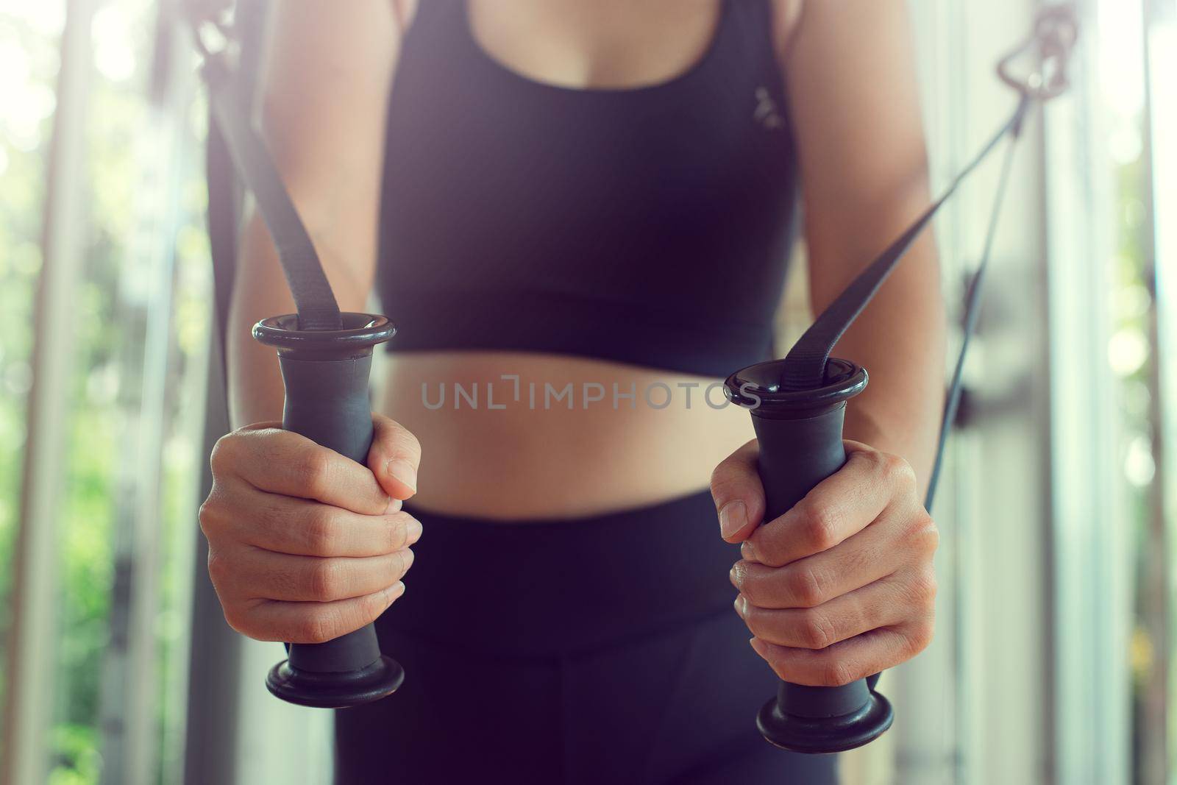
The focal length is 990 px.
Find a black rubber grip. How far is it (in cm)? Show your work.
Location: (350, 437)
Opposite edges: (329, 361), (340, 670)
Size in the image = sqrt((340 - 329)^2 + (670 - 361)^2) = 309 px
Actual size ≈ 11.5 cm
Depth = focal length * actual size / size in the image = 990 * 11.5 / 309 = 36.8 cm
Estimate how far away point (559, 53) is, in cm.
51.6
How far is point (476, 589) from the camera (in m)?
0.504
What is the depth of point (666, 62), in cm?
51.6
